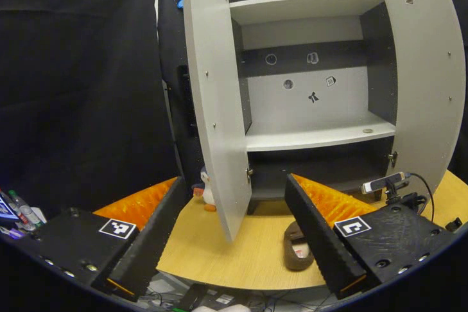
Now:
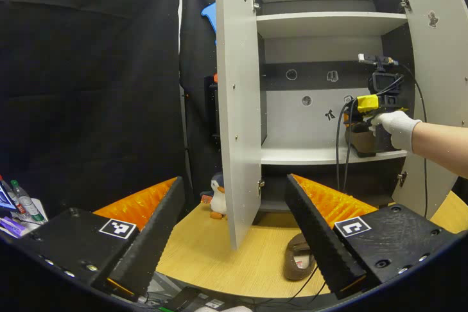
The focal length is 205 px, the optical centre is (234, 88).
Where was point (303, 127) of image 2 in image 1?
[287, 111]
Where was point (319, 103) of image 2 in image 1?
[301, 85]
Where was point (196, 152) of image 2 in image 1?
[185, 145]
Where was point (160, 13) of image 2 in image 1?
[136, 9]
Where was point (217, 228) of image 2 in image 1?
[213, 221]
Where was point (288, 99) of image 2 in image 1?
[269, 84]
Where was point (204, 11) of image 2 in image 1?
[180, 3]
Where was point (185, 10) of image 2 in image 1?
[161, 4]
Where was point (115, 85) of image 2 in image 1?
[97, 84]
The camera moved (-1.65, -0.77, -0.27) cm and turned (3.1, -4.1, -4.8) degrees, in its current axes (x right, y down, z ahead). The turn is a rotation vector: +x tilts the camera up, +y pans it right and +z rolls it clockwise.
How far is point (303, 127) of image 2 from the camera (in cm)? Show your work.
Match in image 1: (287, 111)
Lens distortion: too large to triangulate
Estimated depth ≈ 74.0 cm
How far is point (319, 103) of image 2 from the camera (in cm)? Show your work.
Match in image 1: (301, 85)
Lens distortion: too large to triangulate
Estimated depth ≈ 72.0 cm
